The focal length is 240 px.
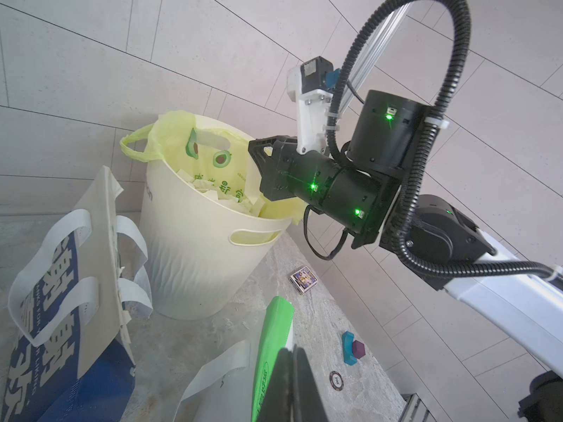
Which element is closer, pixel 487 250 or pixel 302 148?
pixel 487 250

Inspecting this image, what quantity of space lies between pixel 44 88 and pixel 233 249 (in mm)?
379

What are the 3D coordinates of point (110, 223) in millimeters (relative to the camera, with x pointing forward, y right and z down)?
(257, -180, 13)

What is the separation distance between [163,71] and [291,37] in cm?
28.1

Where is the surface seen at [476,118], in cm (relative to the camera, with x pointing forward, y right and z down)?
(53.0, 45.0, -19.8)

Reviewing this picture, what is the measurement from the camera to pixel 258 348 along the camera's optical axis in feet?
0.761

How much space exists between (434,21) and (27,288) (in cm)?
89.9

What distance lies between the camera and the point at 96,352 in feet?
0.653

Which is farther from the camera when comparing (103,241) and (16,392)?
(16,392)

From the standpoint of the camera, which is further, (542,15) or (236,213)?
(542,15)

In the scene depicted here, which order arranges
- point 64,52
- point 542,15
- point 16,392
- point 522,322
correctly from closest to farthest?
point 522,322, point 16,392, point 64,52, point 542,15

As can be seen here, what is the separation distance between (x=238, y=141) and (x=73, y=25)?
10.90 inches

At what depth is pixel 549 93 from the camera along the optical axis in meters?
0.451

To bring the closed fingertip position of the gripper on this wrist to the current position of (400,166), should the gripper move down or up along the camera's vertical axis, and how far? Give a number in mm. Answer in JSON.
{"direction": "up", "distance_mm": 90}

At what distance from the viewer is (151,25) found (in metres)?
0.407

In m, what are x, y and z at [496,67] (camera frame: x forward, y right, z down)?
(0.505, 0.469, -0.291)

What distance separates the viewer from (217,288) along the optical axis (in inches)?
16.60

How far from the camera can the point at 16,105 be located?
0.388 m

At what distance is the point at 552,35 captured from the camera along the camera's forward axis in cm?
44.8

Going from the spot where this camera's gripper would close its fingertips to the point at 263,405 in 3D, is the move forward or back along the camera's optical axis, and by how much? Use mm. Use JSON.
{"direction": "back", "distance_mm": 31}

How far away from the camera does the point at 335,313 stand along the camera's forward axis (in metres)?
0.691

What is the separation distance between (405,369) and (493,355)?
224 mm

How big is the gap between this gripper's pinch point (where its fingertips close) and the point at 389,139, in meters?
0.176

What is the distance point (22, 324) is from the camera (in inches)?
10.51

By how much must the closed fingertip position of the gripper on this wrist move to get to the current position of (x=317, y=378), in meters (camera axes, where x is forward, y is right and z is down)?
(0.426, 0.080, 0.304)

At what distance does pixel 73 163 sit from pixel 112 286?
0.400m

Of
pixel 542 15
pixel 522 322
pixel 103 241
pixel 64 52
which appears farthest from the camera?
pixel 542 15
